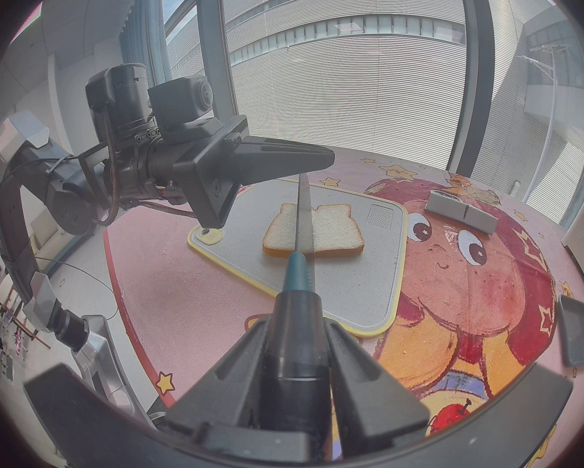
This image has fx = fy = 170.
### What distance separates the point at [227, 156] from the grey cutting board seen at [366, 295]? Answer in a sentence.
In the real scene, the point at [227, 156] and the grey cutting board seen at [366, 295] are separated by 5.9 inches, point to point.

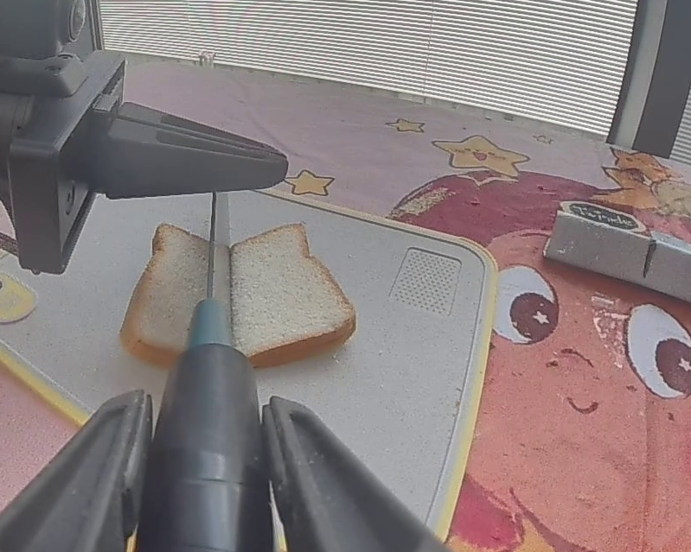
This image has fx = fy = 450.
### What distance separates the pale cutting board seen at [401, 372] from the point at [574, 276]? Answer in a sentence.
In the real scene, the pale cutting board seen at [401, 372] and the point at [574, 276] are separated by 5.3 inches, point to point.

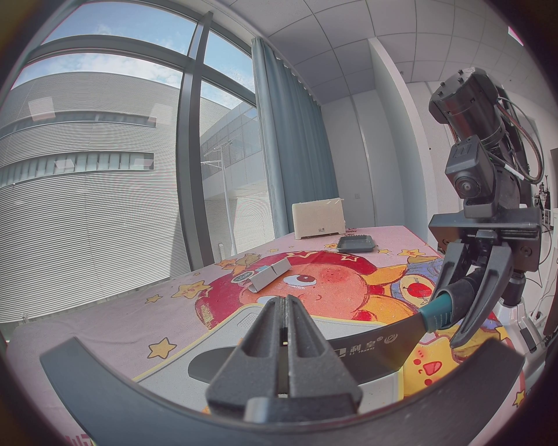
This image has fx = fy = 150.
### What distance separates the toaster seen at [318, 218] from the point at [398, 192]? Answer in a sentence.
In the real scene, the toaster seen at [318, 218] and the point at [398, 192] are separated by 92.4 inches, point to point.

